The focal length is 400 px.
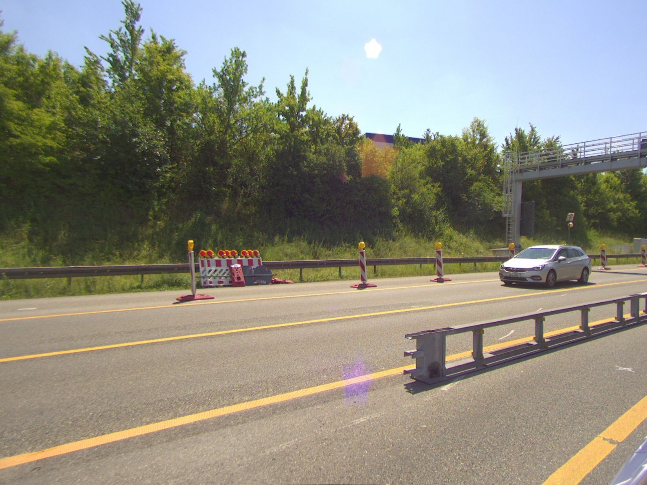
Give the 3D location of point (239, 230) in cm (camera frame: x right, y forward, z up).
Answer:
(-423, 2040, 58)

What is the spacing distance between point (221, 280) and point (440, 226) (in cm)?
1903

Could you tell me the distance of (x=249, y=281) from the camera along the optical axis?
1453 centimetres

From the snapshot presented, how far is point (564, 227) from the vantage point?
3909 centimetres

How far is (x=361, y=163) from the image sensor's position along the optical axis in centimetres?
2619

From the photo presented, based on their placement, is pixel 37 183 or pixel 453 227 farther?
pixel 453 227

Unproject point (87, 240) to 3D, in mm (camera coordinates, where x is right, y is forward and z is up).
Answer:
(-9418, 16390, 77)

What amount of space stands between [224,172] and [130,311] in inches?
599

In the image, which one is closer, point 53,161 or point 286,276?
point 286,276

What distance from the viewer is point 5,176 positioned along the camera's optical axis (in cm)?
1677

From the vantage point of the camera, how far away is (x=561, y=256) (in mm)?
14253

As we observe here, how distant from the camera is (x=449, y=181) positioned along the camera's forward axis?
107 ft

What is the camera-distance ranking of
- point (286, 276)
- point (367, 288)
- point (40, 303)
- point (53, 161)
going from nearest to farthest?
1. point (40, 303)
2. point (367, 288)
3. point (286, 276)
4. point (53, 161)

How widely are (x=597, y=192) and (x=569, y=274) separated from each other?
41200 mm

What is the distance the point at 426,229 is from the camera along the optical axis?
2782 centimetres

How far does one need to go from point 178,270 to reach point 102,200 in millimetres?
7177

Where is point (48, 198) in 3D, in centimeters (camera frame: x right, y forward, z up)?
(-1186, 1773, 182)

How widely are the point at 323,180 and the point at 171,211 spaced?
8735 mm

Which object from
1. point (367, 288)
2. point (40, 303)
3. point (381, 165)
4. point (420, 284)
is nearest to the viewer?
point (40, 303)

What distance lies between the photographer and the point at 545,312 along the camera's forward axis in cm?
860

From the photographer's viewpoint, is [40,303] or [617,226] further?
[617,226]

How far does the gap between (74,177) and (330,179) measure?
13283 mm

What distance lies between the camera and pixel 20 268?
11.5 metres
